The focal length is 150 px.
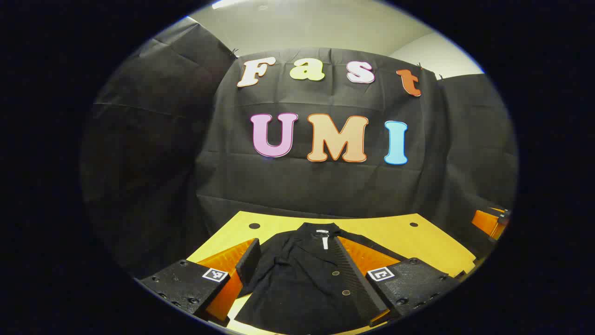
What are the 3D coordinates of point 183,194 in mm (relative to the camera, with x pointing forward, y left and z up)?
(690, 698, -174)

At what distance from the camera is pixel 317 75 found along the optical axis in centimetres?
74.8

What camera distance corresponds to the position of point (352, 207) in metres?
0.796

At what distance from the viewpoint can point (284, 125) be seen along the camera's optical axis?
80.8 centimetres

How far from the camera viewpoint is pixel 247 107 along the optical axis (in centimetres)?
84.1

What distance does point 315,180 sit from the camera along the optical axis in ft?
2.672

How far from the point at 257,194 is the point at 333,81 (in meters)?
0.919

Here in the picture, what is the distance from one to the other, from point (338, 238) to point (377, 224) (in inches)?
22.62

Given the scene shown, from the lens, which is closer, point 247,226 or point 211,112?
point 247,226

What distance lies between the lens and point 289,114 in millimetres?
795

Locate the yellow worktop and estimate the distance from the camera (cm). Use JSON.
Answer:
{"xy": [404, 242], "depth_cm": 38.9}

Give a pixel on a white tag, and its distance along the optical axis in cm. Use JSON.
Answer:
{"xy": [325, 241], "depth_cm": 46.9}

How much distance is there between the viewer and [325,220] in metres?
0.660

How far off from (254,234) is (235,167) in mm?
505

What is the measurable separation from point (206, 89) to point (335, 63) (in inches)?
35.06

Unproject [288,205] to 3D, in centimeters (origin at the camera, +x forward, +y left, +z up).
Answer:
(83.9, 5.1, -24.2)

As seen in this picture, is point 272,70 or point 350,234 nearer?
point 350,234

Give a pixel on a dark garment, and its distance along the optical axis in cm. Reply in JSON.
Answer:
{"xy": [301, 278], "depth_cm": 27.7}

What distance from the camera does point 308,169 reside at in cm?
81.5

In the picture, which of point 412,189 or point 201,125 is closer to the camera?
point 412,189
